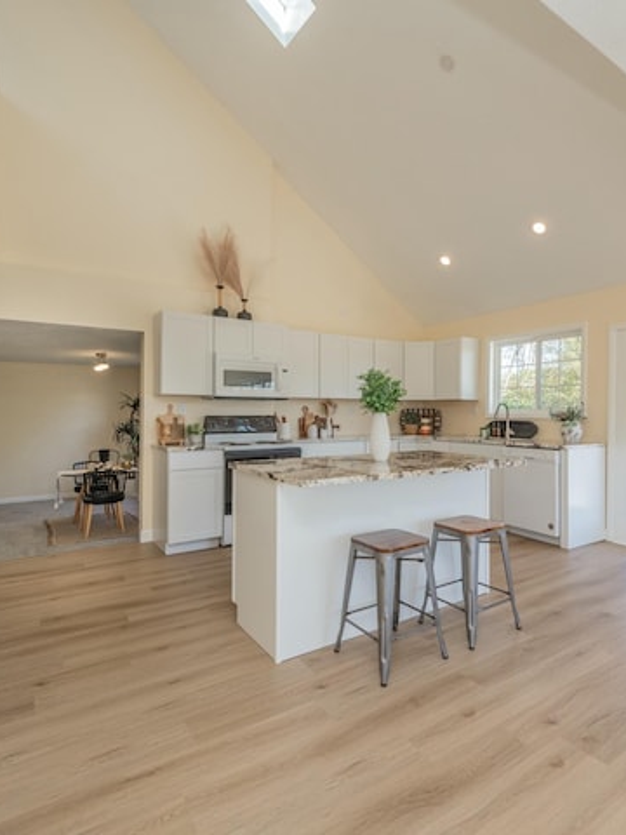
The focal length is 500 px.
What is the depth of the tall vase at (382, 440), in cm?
293.2
